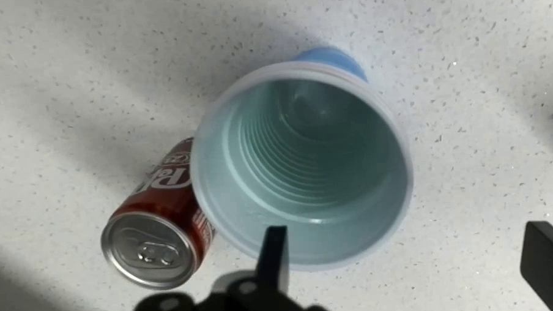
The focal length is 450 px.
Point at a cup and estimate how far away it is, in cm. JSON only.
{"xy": [300, 165], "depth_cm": 26.3}
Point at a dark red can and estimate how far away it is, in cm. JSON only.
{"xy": [159, 232], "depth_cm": 24.8}
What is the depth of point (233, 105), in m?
0.19
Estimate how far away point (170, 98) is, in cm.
32.1
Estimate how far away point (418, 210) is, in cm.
34.3
